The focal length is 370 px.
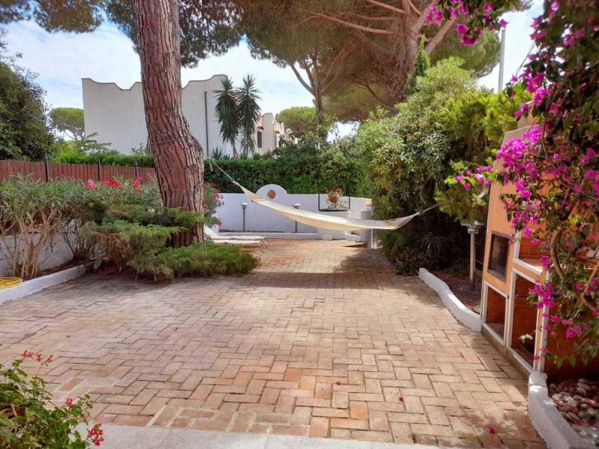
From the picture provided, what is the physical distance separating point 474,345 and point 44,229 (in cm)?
444

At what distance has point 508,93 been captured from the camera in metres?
1.34

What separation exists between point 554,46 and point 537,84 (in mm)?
149

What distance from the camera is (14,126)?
827 centimetres

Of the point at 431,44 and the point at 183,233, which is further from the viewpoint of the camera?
the point at 431,44

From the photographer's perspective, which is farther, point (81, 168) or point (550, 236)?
point (81, 168)

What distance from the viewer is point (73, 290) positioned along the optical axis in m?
4.19

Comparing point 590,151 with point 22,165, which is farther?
point 22,165

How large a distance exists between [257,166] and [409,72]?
457 cm

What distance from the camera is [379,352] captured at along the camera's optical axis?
8.56ft

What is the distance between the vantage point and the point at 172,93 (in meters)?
5.02

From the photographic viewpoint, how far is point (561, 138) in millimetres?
1381

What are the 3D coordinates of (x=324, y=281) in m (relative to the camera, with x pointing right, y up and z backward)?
(0.32, -0.74, -4.79)

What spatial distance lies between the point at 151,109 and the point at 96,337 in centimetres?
325

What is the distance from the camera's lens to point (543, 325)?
6.07ft

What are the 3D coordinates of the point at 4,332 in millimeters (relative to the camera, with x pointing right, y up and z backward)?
(-2297, -841, -2895)

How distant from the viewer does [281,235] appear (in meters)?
9.24

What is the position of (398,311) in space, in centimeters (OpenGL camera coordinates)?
(94, -83, -353)

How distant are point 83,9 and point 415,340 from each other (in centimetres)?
1039

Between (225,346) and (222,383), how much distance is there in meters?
0.56

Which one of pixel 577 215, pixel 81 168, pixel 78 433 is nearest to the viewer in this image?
pixel 78 433

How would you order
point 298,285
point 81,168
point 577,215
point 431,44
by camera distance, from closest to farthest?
point 577,215, point 298,285, point 81,168, point 431,44

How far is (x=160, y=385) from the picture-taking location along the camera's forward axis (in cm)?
212
